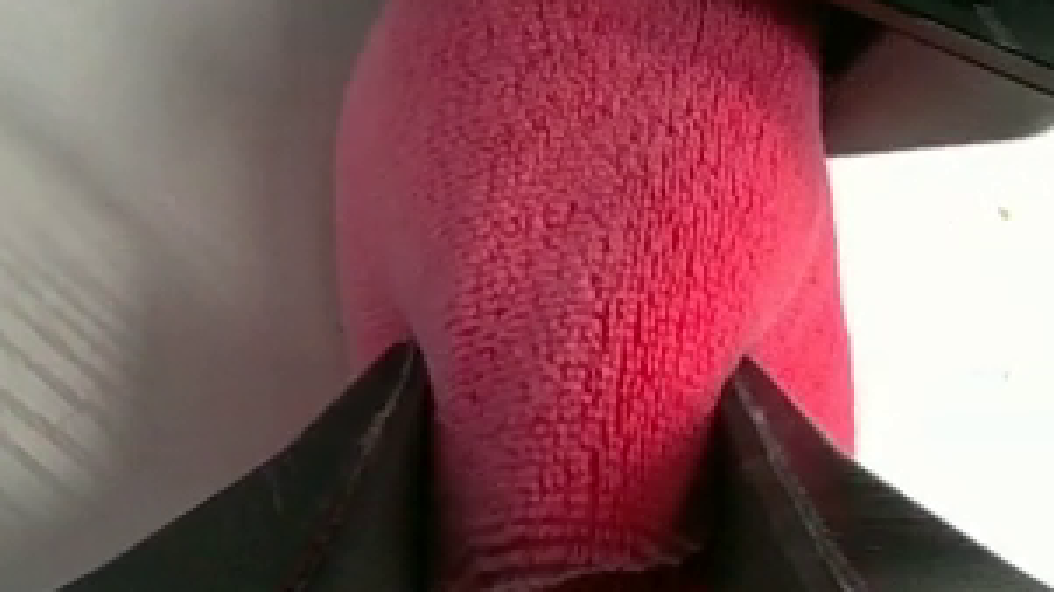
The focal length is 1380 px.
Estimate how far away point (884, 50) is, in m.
0.133
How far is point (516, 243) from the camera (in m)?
0.124
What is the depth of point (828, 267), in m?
0.150
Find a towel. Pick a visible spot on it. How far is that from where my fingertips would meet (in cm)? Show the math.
Where the fingertips would meet: at (568, 380), depth ≈ 14.9 cm
Towel: at (579, 141), depth ≈ 12.6 cm
Forward = object depth - fingertip depth = 12.6 - 14.9 = -2.3 cm
Right of the fingertips ≈ 0.1 cm
Down from the fingertips ≈ -2.5 cm
Straight-line distance = sqrt(forward^2 + right^2 + down^2) = sqrt((-2.3)^2 + 0.1^2 + (-2.5)^2) = 3.4 cm
